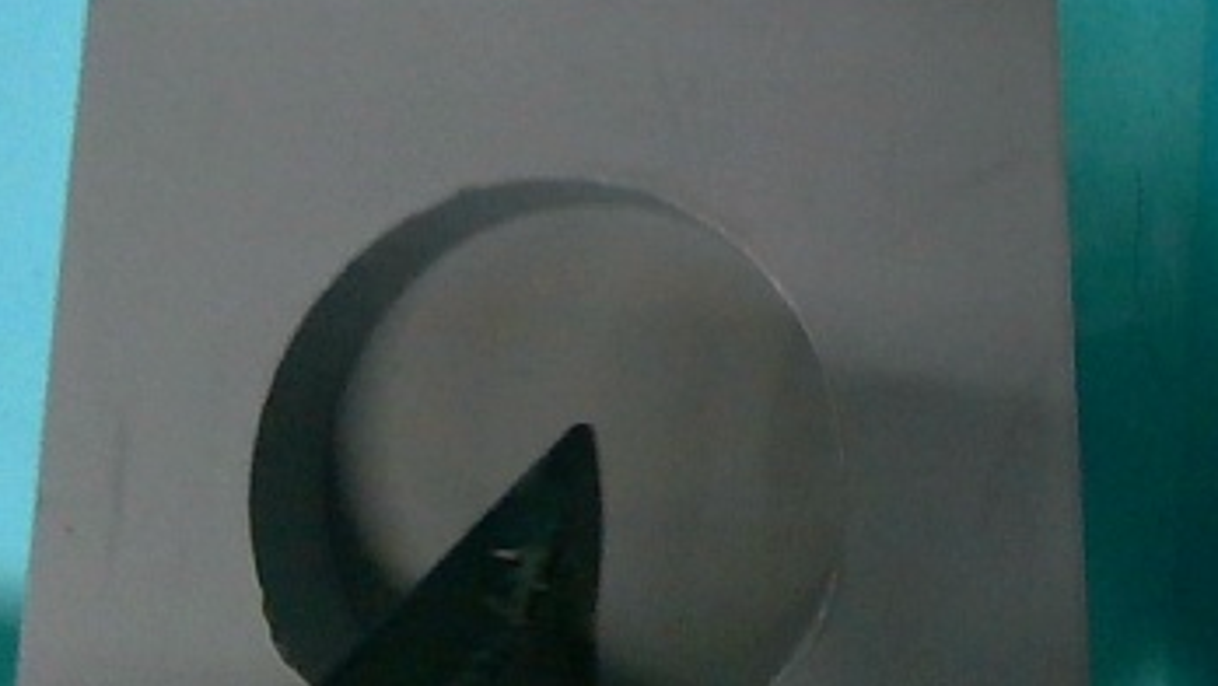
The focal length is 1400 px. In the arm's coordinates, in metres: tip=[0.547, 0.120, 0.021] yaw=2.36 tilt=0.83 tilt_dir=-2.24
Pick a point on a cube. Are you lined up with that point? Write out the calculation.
Cube: at (880, 348)
Spot straight below the gripper: (926, 475)
Gap right in the picture: about -0.003 m
Gap up in the picture: about 0.010 m
Picture right, in the arm's axes = (cos(yaw), sin(yaw)) = (cos(2.36), sin(2.36)) = (-0.710, 0.704)
Picture up, in the arm's axes = (-sin(yaw), cos(yaw)) = (-0.704, -0.710)
Move = gap right * picture right + gap up * picture up = -0.003 * (-0.710, 0.704) + 0.010 * (-0.704, -0.710) = (-0.005, -0.009) m
Target = tip + move = (0.547, 0.120) + (-0.005, -0.009) = (0.542, 0.111) m
Distance to move = sqrt((-0.005)^2 + (-0.009)^2) = 0.010 m
Lined up (within 0.02 m)? 0.010 < 0.02, so yes
